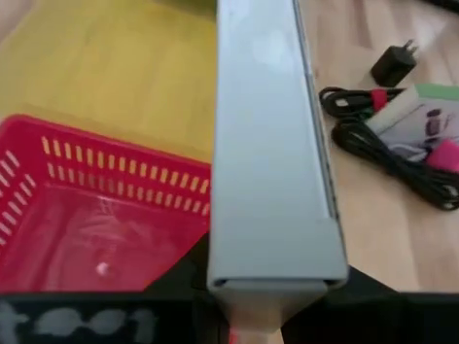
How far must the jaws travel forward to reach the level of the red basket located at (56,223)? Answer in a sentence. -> Measured along the approach axis, the fingertips are short of the red basket located at (56,223) by 9.4 centimetres.
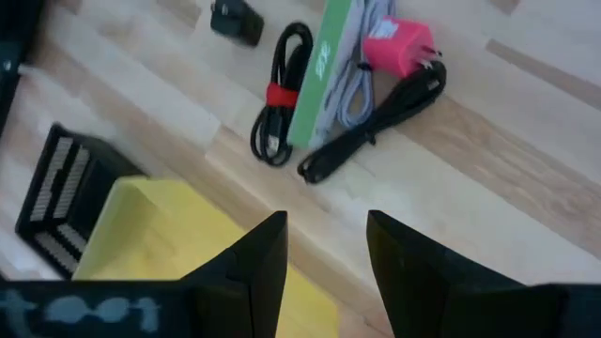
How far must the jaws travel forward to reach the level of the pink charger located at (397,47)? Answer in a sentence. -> Measured along the approach axis, the fingertips are short of the pink charger located at (397,47) by 14.0 centimetres.
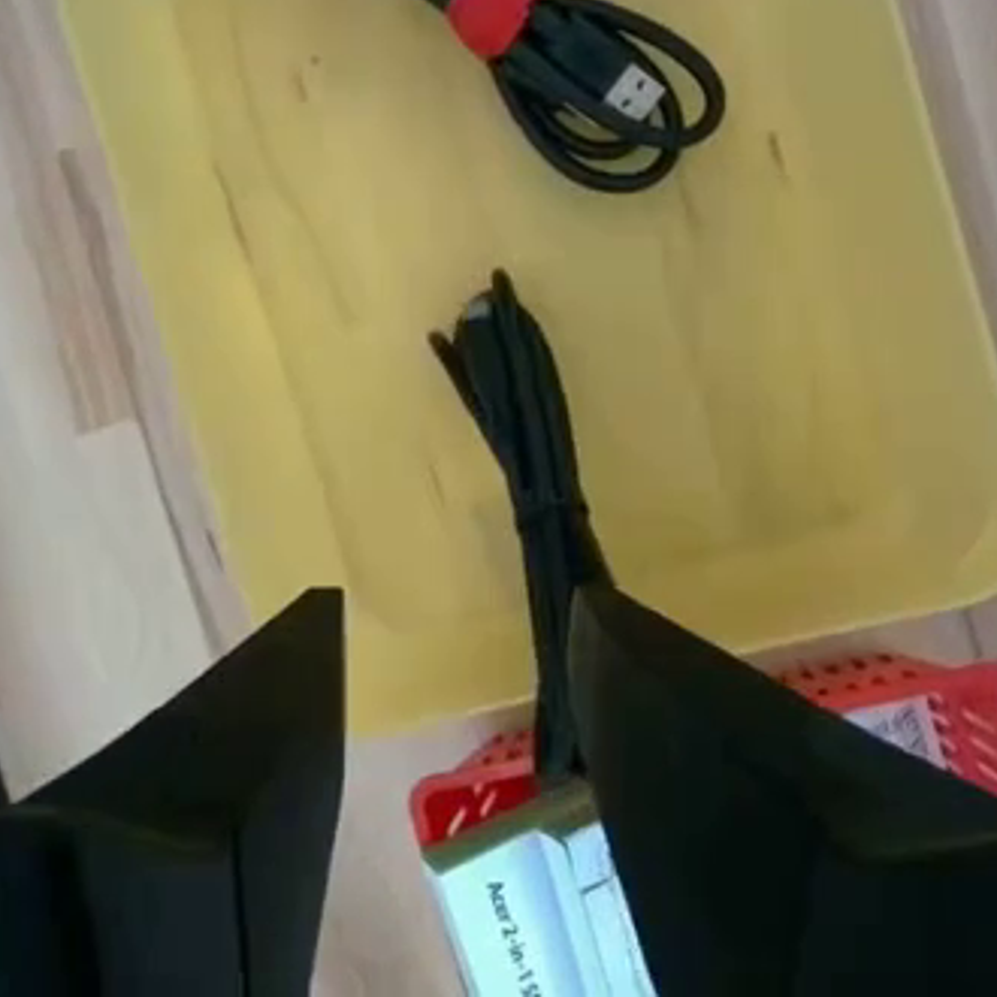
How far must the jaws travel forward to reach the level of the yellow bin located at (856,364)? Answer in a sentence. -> Measured along the approach axis, the fingertips are short of the yellow bin located at (856,364) by 17.5 centimetres.
